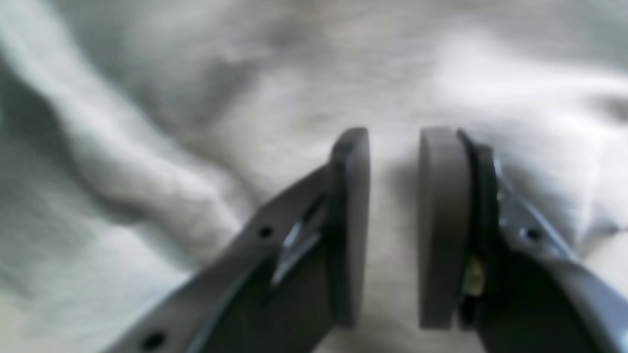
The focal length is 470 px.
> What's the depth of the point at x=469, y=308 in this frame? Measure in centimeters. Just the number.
8.6
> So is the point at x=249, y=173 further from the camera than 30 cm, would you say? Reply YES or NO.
NO.
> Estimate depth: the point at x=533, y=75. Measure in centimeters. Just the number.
17.3
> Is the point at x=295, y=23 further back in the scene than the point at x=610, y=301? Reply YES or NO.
YES.
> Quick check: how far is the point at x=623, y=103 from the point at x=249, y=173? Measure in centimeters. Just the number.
15.0
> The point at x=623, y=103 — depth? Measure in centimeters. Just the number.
17.1
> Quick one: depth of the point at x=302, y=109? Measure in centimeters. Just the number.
17.9
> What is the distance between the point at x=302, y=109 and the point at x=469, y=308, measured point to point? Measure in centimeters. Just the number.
11.2
